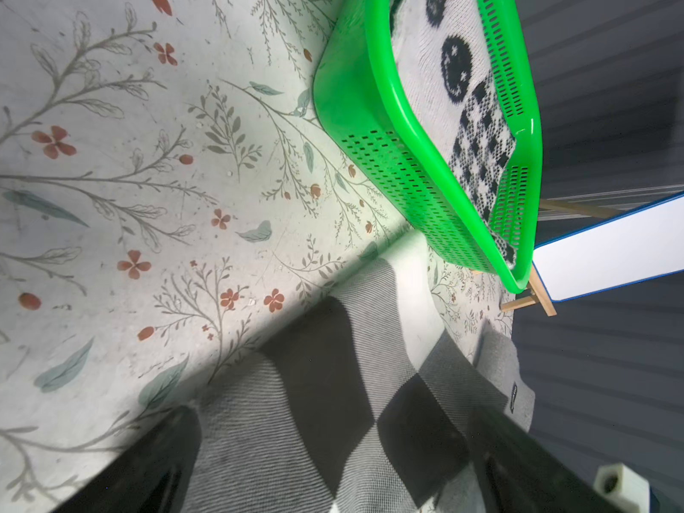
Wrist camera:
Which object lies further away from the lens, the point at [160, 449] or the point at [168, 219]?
The point at [168, 219].
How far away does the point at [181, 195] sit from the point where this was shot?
Approximately 168 mm.
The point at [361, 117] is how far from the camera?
Approximately 208 mm.
